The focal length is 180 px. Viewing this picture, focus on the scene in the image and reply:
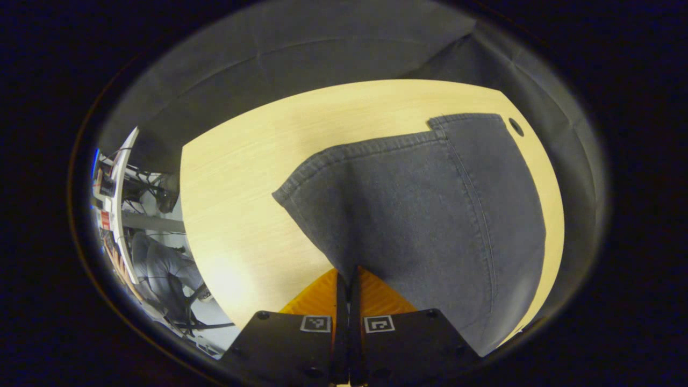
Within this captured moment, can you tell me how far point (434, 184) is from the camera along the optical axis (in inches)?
6.36

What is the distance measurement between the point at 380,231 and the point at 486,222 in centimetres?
14.1

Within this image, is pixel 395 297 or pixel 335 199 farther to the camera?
pixel 335 199

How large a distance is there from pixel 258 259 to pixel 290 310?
93mm

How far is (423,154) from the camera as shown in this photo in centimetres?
16.7

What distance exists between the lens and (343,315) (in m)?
0.062

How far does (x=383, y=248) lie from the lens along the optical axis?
146mm

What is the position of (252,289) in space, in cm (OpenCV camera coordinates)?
(-9.6, 11.0, 13.4)

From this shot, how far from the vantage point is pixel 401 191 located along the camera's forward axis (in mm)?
158

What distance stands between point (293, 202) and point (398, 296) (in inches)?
4.57

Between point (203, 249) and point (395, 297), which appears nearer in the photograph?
point (395, 297)

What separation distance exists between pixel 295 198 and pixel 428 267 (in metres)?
0.148

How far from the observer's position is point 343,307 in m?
0.070

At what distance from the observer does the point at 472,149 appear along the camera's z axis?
0.573ft

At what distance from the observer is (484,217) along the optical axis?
0.518 feet

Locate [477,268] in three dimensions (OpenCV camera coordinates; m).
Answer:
(0.158, 0.099, 0.143)

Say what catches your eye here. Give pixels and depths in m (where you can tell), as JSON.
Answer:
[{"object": "cuffs", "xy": [371, 148], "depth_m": 0.164}, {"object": "worktop", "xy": [242, 205]}, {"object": "jeans", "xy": [419, 215], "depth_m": 0.154}]
